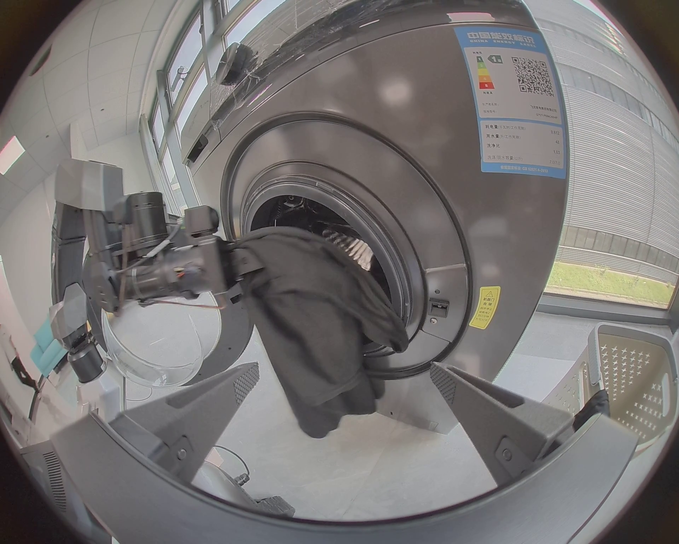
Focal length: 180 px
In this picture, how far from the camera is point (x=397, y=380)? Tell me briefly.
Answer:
Estimated at 0.304 metres.
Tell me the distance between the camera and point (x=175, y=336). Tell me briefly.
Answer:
Roughly 0.314 metres.
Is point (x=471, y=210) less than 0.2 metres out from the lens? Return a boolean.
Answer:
True
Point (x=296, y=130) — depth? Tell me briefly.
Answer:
Roughly 0.159 metres from the viewpoint.
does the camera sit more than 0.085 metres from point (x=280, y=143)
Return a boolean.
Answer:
True
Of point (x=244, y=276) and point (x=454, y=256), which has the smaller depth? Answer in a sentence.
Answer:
Point (x=454, y=256) is closer.
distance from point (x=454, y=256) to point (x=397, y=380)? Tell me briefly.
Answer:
approx 0.267 metres
